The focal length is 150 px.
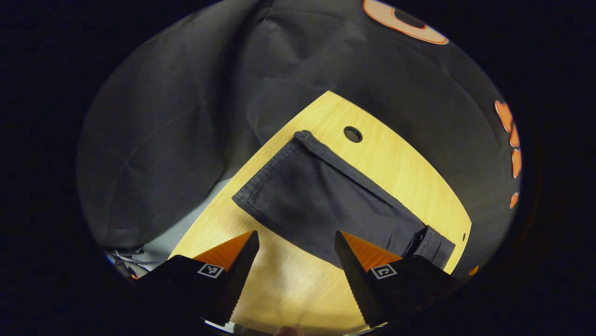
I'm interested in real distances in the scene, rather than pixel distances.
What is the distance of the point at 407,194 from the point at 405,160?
13.9 centimetres

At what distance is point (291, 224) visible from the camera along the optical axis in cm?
26.0

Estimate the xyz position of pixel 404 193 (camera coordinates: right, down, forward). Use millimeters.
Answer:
(317, 74, 355)

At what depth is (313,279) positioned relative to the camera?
22.2 centimetres

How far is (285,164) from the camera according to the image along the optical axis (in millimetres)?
304

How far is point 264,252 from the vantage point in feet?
0.755

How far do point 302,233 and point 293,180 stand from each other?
117mm

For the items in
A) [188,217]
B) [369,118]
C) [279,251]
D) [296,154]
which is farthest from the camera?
[188,217]

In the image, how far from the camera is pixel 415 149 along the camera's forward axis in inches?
18.30

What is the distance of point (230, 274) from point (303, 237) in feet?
0.678

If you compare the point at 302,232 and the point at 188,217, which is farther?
the point at 188,217

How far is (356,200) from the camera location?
314 millimetres

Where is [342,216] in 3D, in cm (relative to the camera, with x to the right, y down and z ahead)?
(9.5, 10.9, 29.3)

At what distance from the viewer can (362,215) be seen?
30.2 cm

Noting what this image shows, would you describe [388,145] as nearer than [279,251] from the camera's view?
No

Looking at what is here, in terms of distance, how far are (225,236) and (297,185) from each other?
18.2 centimetres

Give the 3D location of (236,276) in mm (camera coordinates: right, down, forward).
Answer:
(-41, 81, 72)

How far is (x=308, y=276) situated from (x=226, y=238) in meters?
0.178

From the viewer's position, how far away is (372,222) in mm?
300

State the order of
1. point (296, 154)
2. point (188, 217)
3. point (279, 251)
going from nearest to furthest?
1. point (279, 251)
2. point (296, 154)
3. point (188, 217)

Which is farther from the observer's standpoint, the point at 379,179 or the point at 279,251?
the point at 379,179

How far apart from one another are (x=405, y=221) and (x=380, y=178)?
0.162 meters

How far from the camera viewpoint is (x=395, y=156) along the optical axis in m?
0.407
